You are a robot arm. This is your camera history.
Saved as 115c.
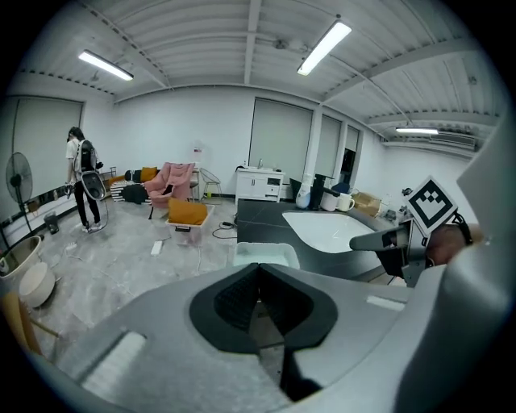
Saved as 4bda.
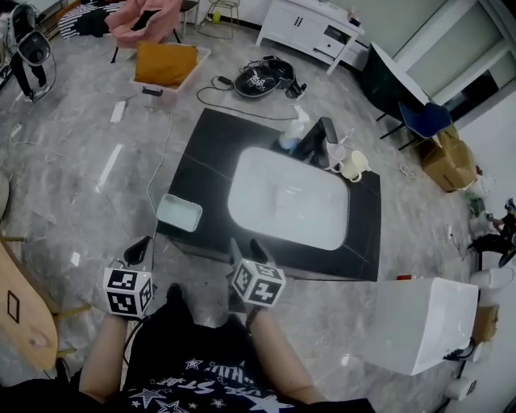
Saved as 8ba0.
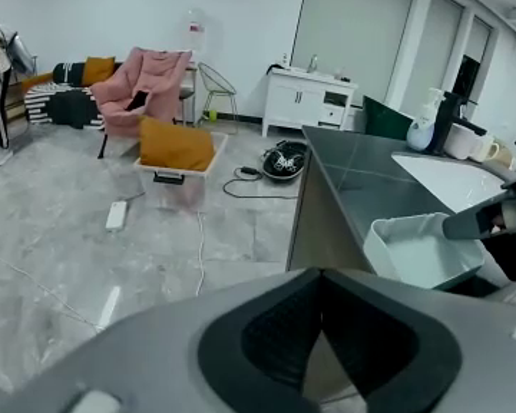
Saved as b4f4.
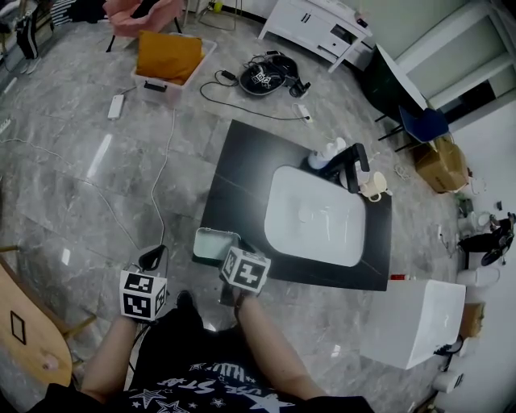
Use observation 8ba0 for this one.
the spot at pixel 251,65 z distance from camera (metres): 2.3
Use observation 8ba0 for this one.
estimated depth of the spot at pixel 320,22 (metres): 2.0
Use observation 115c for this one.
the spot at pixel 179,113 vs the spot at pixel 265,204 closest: spot at pixel 265,204
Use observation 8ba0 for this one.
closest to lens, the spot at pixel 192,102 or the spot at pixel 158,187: spot at pixel 158,187
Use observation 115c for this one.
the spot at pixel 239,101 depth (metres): 2.3
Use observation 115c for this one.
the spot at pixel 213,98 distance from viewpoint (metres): 2.2
